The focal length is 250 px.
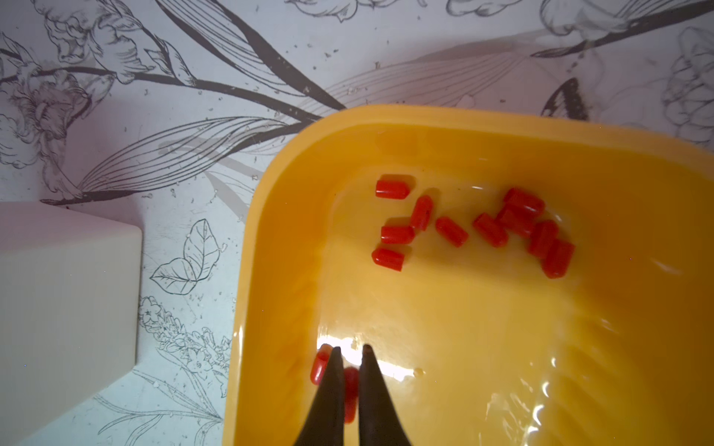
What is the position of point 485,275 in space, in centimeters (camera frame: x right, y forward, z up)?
(7.5, 13.9, -2.9)

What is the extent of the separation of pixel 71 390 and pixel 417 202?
23.9cm

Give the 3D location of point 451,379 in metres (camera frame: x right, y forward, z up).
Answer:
(0.060, 0.149, -0.089)

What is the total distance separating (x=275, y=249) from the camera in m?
0.109

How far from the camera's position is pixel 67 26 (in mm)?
186

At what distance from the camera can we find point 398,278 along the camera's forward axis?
0.149m

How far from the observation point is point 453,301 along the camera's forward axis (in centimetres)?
14.4

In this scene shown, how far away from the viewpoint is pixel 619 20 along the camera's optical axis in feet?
0.398

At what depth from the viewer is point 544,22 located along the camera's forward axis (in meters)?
0.127

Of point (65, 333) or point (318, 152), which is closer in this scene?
point (318, 152)

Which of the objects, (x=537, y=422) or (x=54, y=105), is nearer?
(x=537, y=422)

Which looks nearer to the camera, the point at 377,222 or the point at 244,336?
the point at 244,336

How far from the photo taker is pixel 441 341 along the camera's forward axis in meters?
0.147

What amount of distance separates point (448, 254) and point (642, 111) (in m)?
0.112

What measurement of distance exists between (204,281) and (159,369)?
0.267ft

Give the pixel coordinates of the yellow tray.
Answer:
(424, 111)

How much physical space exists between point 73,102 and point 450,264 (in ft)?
0.954

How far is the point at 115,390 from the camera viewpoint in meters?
0.206
